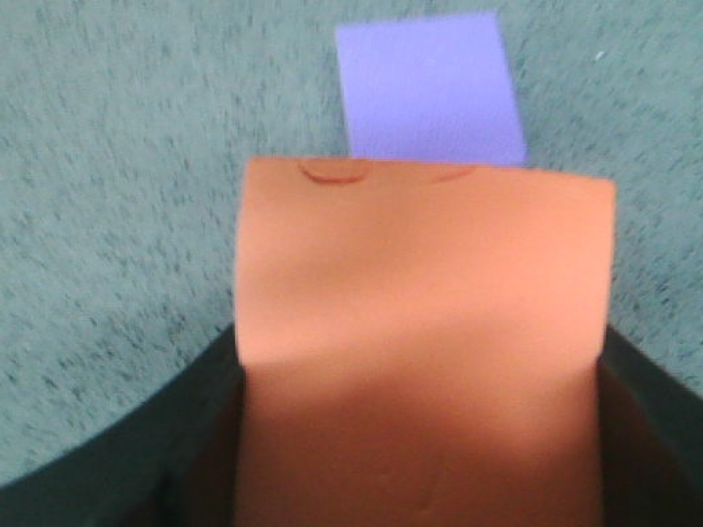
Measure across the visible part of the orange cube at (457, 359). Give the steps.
True size ≈ 5.3 cm
Edge pixels: (240, 357), (596, 361)
Apparent size = sqrt((596 - 240)^2 + (361 - 357)^2) = 356 px
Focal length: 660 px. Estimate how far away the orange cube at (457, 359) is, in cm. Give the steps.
Distance = focal length * true size / apparent size = 660 * 5.3 / 356 = 9.8 cm
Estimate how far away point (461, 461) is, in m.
0.10
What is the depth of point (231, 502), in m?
0.09
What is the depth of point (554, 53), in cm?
30.8
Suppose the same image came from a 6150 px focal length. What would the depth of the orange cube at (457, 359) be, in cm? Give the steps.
Distance = focal length * true size / apparent size = 6150 * 5.3 / 356 = 91.6 cm
